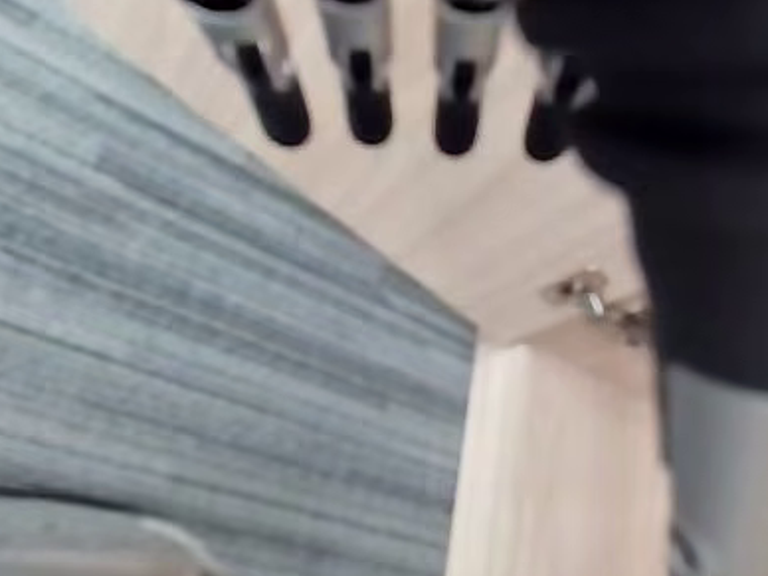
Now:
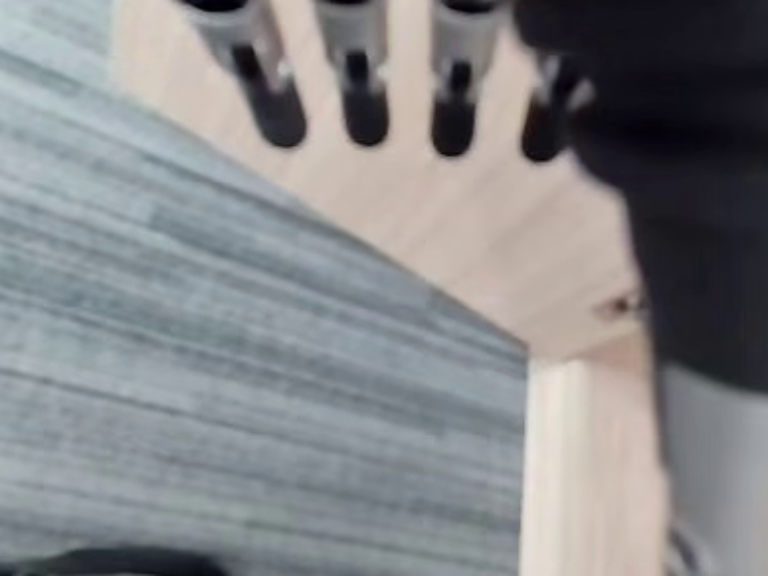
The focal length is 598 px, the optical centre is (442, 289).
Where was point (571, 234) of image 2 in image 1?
[524, 211]
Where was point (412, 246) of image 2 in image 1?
[368, 214]
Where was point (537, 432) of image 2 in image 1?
[478, 414]
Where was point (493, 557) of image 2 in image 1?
[424, 533]
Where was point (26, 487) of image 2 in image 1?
out of view
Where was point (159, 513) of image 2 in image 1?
[78, 458]
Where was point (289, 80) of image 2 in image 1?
on the gripper
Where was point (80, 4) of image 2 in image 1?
out of view
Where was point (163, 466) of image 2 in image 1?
[87, 411]
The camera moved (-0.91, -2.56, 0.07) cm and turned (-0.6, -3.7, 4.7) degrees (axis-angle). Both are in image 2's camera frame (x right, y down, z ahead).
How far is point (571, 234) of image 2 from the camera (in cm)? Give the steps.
In image 1: (524, 211)
Lens distortion: small
With the camera's turn undone = (524, 211) rotated by (0.6, 3.7, -4.7) degrees = (557, 196)
Parallax in y = 196 - 234 = -38 px
Pixels from centre = 196 - 289 = -93 px
Depth = (focal length * move down - pixels from centre * move ahead) / parallax = (598 * (-2.56) - (-93) * 0.07) / (-38) = (-1530.88 - (-6.51)) / (-38) = -1524.37 / (-38) = 40.1 cm
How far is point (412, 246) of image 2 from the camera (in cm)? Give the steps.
In image 1: (368, 214)
Lens distortion: small
With the camera's turn undone = (368, 214) rotated by (0.6, 3.7, -4.7) degrees = (401, 213)
Parallax in y = 213 - 246 = -33 px
Pixels from centre = 213 - 289 = -76 px
Depth = (focal length * move down - pixels from centre * move ahead) / parallax = (598 * (-2.56) - (-76) * 0.07) / (-33) = (-1530.88 - (-5.32)) / (-33) = -1525.56 / (-33) = 46.2 cm
